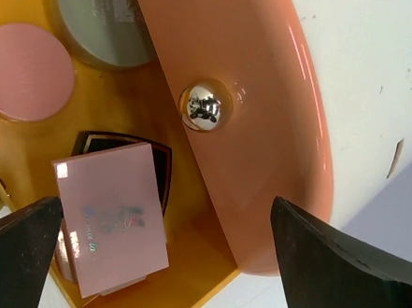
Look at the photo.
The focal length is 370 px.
the pink rectangular compact at [112, 218] width estimate: 2 in
3D dist the chrome knob at [206, 105] to the black compact at [163, 158]: 4 in
